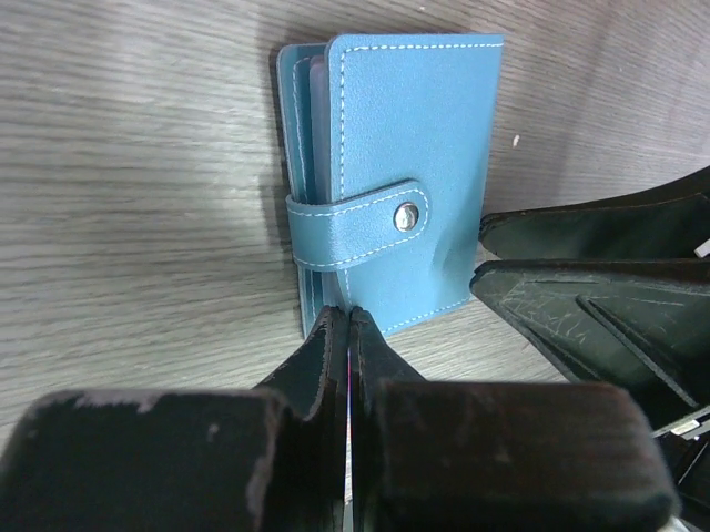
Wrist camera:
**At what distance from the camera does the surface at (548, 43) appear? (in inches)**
7.2 inches

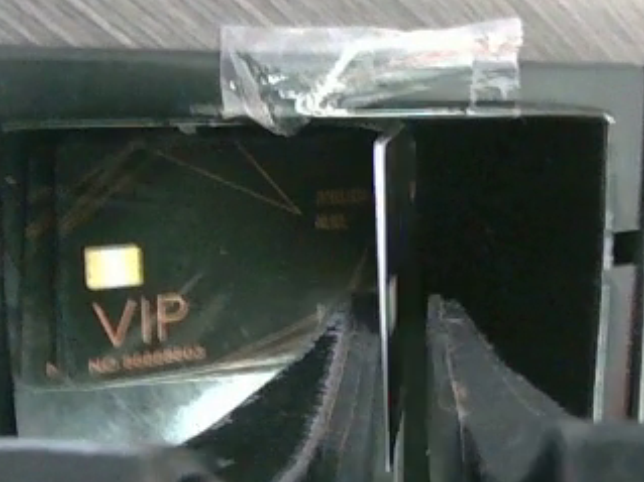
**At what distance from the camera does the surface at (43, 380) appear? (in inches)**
7.1 inches

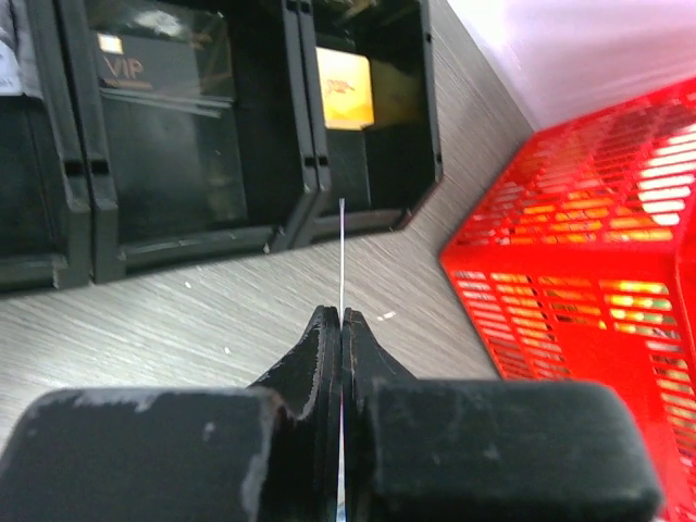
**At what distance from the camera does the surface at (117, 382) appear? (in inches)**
10.3 inches

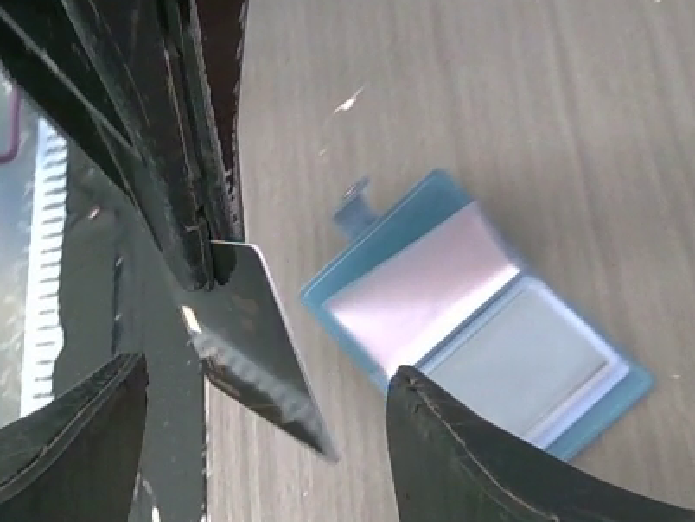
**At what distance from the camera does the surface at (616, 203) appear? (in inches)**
15.0 inches

